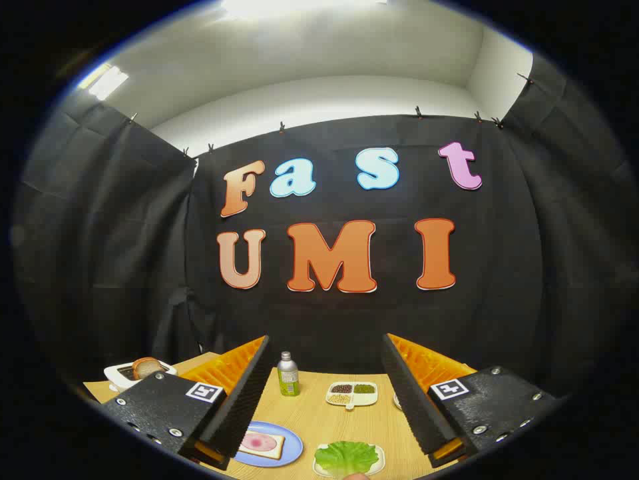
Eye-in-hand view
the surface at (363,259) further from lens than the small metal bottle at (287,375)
yes
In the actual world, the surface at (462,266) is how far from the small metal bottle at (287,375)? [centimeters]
~78.0 cm
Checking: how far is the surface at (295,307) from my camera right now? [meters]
~0.902 m
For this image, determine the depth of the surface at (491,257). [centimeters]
~69.4 cm
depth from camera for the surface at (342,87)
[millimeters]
~1250 mm
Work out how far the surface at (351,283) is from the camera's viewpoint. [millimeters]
~843 mm
